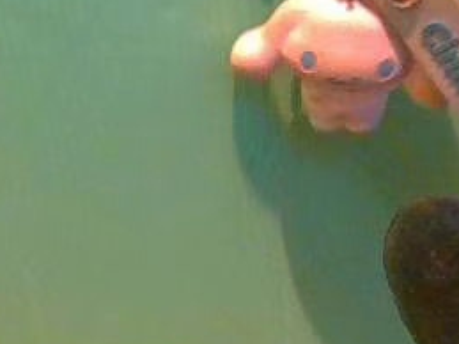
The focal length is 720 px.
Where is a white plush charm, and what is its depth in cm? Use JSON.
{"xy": [350, 62], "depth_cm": 18.0}
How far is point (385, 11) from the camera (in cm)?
17.1
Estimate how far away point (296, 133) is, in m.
0.221
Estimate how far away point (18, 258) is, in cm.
20.7
